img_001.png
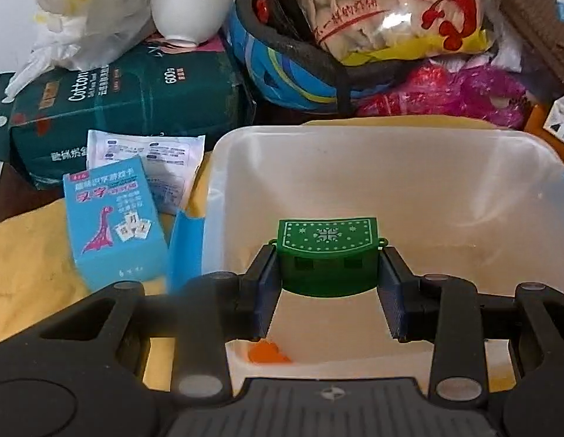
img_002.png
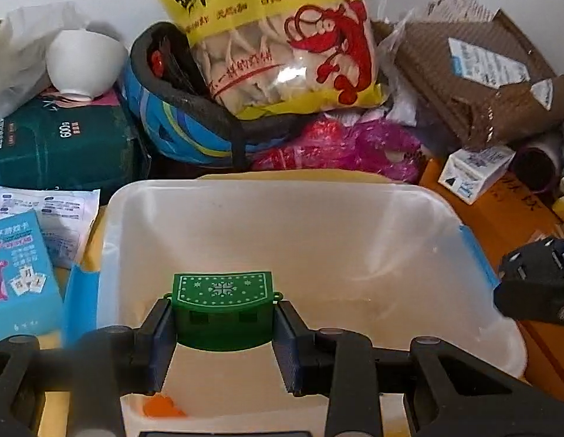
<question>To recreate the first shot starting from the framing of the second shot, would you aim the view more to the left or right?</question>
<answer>left</answer>
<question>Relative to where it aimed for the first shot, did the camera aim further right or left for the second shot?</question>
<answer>right</answer>
